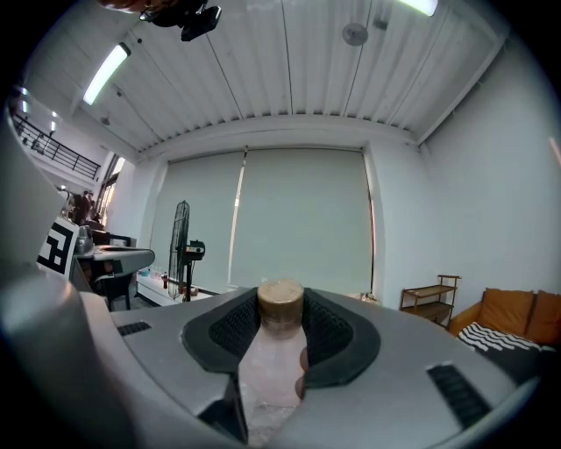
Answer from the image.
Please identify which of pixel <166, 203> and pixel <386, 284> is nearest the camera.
Pixel <386, 284>.
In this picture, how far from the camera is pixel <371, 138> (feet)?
4.9 feet.
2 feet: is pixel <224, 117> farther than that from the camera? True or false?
True.
